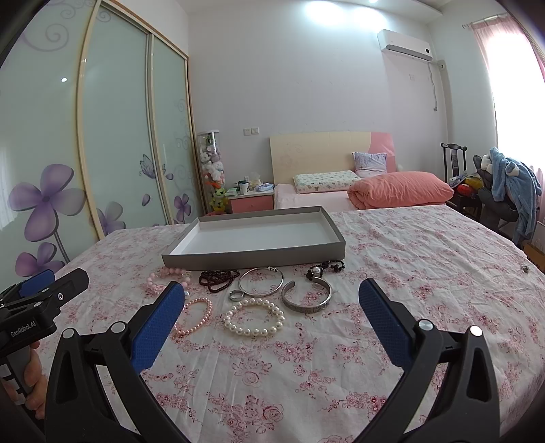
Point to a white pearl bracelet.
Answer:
(253, 317)

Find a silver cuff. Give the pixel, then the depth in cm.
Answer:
(306, 298), 26.1 cm

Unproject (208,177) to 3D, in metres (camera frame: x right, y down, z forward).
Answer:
(-0.697, -0.482, 2.198)

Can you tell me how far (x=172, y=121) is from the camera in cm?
172.8

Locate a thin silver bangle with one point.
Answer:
[260,281]

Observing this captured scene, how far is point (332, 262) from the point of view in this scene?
331 millimetres

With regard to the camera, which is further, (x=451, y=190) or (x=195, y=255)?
(x=451, y=190)

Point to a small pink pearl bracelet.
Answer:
[196, 315]

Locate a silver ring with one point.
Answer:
(236, 295)

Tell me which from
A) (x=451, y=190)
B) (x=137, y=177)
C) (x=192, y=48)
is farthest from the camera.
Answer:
(x=192, y=48)

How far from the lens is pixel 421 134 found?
6.817 ft

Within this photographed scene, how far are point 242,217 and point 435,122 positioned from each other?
306.4 centimetres

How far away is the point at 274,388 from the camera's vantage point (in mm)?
145

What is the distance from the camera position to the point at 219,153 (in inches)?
84.58

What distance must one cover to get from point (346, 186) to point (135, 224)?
178.5 cm

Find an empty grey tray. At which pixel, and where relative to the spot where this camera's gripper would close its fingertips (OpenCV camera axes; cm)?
[252,254], offset (-3.2, 1.6, 20.1)

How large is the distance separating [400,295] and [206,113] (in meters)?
2.508

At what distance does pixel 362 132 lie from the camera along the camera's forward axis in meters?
2.102

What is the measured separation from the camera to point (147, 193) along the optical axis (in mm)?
1384

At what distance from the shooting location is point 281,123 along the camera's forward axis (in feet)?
7.094

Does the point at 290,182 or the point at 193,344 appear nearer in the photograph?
the point at 193,344

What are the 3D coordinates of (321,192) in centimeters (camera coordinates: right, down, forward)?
(45.6, -26.9, 189.7)

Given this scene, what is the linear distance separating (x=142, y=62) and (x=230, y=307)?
1931mm
